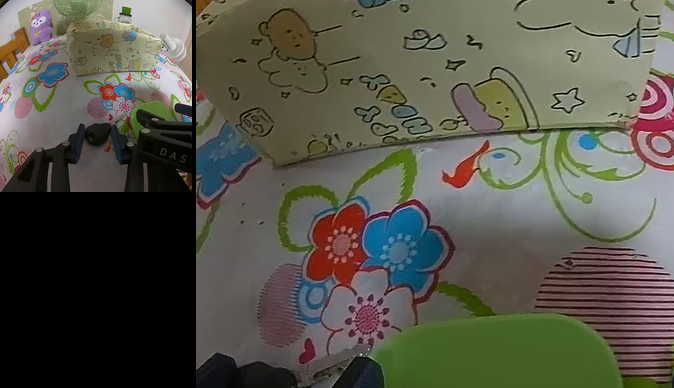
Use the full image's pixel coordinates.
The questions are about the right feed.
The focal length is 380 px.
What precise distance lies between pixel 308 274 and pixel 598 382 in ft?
0.414

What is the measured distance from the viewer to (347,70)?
144 mm

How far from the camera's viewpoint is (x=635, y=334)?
0.112 metres

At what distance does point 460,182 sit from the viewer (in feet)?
0.545

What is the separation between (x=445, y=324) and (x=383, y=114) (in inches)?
3.68

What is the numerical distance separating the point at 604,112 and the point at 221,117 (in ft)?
0.903

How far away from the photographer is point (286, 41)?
13.0 cm

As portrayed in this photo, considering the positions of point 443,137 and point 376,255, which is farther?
point 443,137

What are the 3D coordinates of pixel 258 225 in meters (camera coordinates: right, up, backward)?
(-0.095, -0.013, -0.187)

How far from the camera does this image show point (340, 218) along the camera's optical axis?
0.567 feet

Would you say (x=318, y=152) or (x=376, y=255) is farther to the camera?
(x=318, y=152)

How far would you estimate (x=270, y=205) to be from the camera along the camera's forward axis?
192mm

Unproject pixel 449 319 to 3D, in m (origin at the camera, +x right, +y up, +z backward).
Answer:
(0.005, -0.045, -0.133)

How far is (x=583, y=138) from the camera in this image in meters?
0.165

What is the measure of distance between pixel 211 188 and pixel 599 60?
0.759 ft

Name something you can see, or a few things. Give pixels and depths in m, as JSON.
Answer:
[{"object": "fabric box", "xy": [432, 39], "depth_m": 0.130}]

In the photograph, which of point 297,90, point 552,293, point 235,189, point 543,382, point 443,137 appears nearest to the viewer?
point 543,382

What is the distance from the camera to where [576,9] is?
11.3 centimetres
